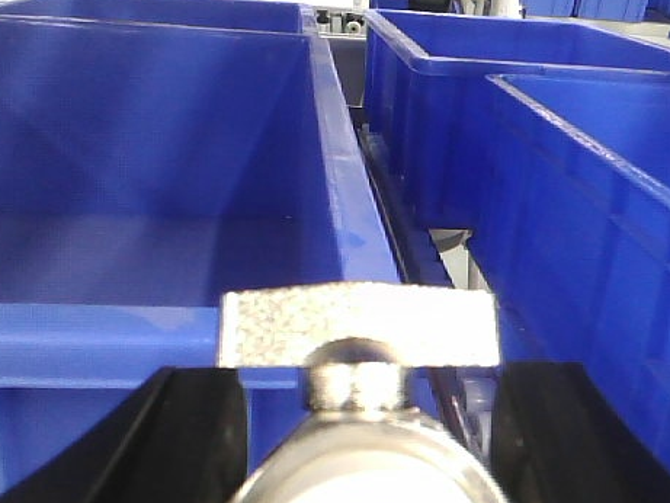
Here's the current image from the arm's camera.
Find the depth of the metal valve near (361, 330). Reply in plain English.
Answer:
The camera sees the metal valve near (361, 330) at a depth of 10.2 centimeters.
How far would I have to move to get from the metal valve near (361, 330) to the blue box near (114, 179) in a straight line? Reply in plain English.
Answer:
The straight-line distance between the metal valve near (361, 330) and the blue box near (114, 179) is 55.4 centimeters.
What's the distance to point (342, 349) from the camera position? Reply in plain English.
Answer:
Measured from the camera, point (342, 349) is 10.0 centimeters away.
